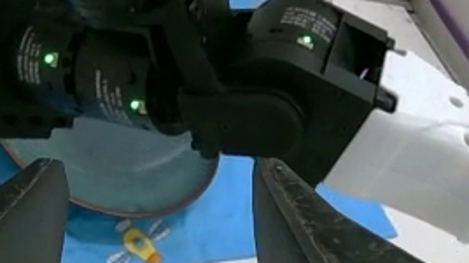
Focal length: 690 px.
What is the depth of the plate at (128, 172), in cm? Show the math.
Actual size ≈ 17.2 cm
Opposite edges: (6, 150), (209, 186)
Apparent size = √((209 - 6)² + (186 - 150)²) = 206 px
Depth = focal length × actual size / apparent size = 690 × 17.2 / 206 = 57.6 cm
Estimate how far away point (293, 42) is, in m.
0.30
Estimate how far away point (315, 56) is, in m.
0.30
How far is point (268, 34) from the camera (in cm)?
30.9
